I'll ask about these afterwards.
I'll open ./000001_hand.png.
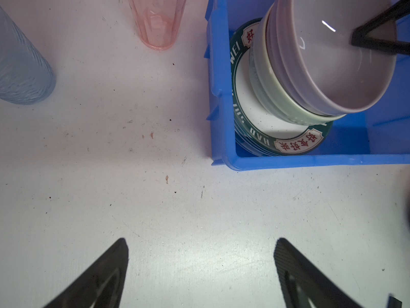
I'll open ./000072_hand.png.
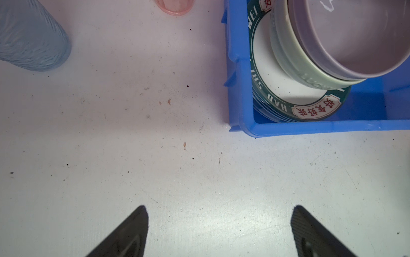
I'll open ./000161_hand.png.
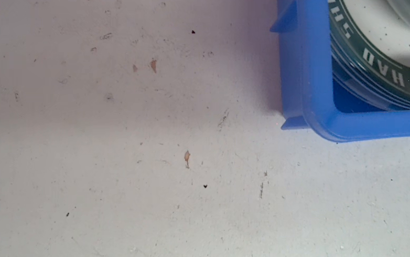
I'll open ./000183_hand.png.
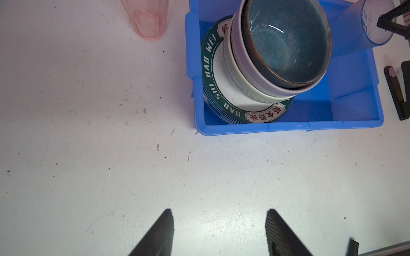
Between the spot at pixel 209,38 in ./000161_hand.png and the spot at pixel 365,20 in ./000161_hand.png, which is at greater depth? the spot at pixel 209,38 in ./000161_hand.png
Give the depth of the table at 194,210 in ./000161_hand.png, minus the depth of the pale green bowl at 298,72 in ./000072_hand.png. 6.7 centimeters
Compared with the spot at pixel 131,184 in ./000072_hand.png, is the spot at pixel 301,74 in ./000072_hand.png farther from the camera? nope
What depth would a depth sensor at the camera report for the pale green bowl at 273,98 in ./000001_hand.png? roughly 20.0 centimeters
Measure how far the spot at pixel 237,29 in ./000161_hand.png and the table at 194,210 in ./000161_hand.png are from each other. roughly 12.4 centimeters
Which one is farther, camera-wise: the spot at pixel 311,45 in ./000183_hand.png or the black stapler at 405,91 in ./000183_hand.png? the black stapler at 405,91 in ./000183_hand.png
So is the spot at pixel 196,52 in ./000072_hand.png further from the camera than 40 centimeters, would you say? nope
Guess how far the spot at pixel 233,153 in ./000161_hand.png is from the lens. roughly 25.0 centimeters
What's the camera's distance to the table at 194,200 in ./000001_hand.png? roughly 25.7 centimeters
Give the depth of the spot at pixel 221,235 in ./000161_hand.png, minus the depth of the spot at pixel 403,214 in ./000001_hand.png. -11.5 centimeters
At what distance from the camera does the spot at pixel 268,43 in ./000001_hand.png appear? roughly 18.6 centimeters
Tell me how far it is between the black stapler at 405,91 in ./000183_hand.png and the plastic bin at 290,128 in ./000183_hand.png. roughly 46.6 centimeters
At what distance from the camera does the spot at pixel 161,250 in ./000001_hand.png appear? roughly 23.9 centimeters
